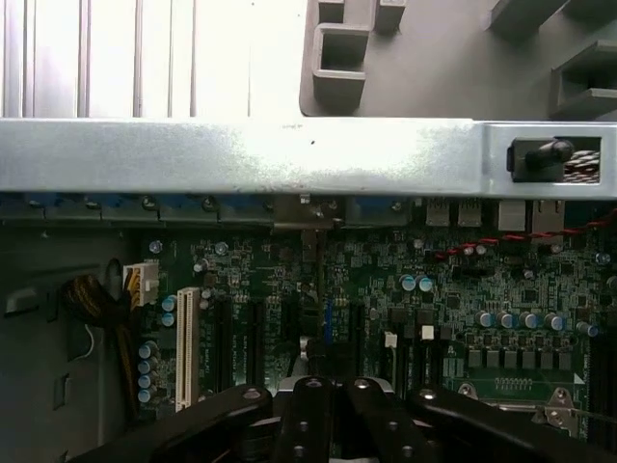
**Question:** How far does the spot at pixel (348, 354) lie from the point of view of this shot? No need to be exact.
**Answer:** From the viewpoint of this photo, the spot at pixel (348, 354) is 23 centimeters away.

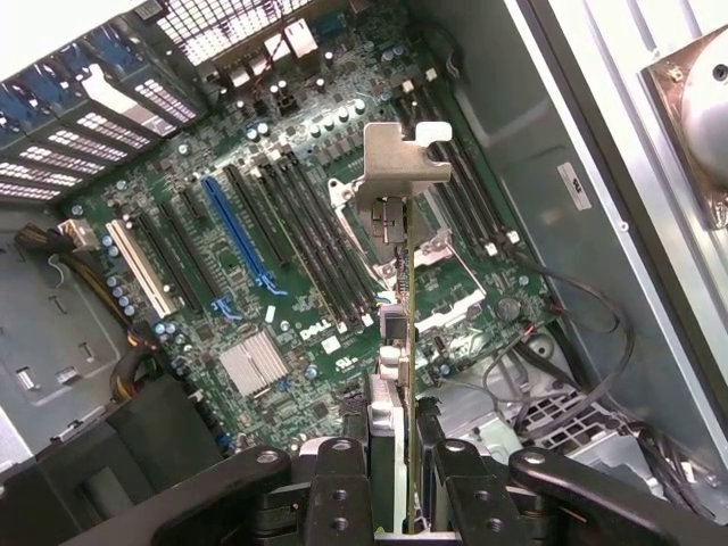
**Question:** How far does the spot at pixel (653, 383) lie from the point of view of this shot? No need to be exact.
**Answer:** From the viewpoint of this photo, the spot at pixel (653, 383) is 28 centimeters away.

